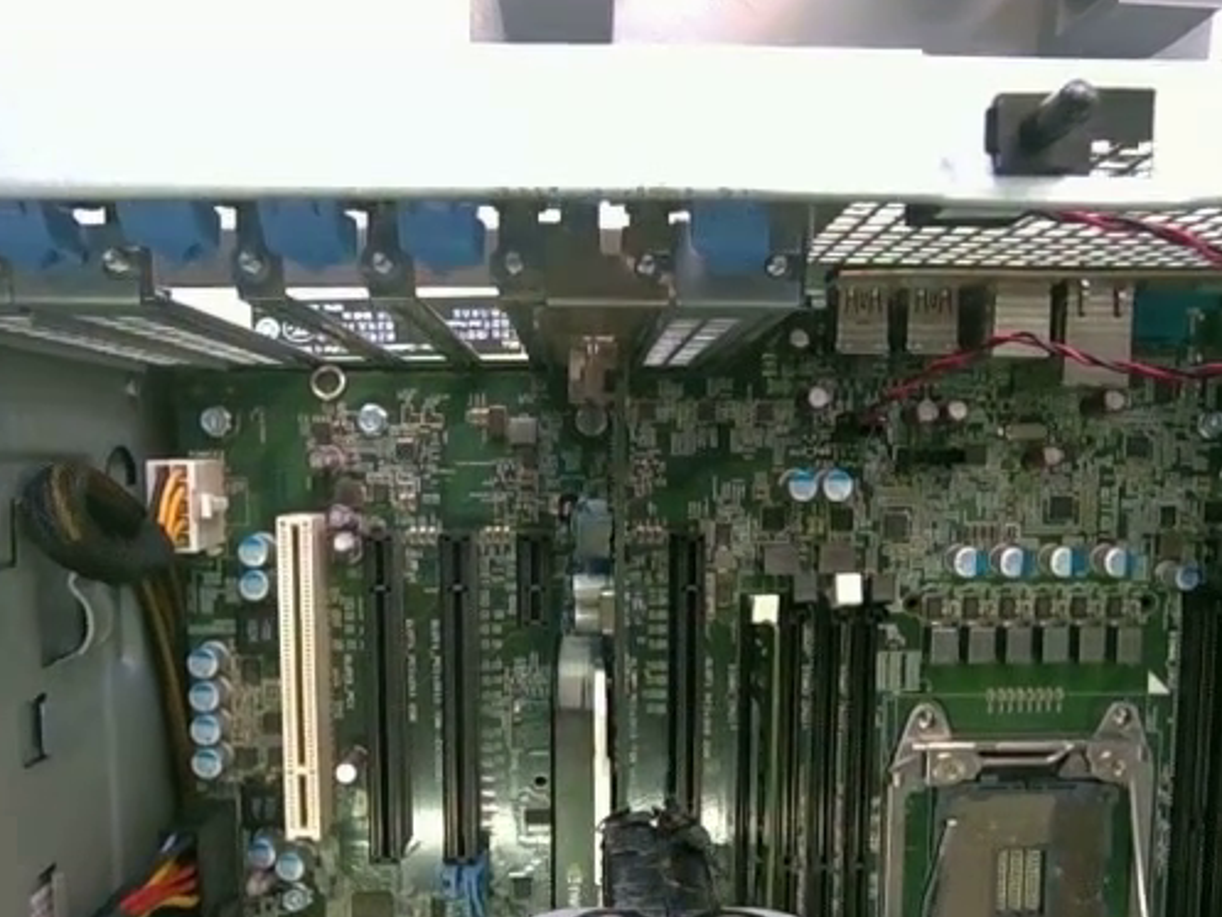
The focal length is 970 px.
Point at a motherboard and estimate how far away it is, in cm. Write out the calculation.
Position in the image: (505, 613)
Edge pixels: (195, 675), (1188, 648)
Span in the image = √((1188 - 195)² + (675 - 648)²) = 993 px
Physical span ≈ 27.2 cm
Depth = focal length · physical span / span in the image = 970 · 27.2 / 993 = 26.6 cm
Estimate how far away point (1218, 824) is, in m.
0.271
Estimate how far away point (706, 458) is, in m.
0.261
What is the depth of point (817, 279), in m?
0.228
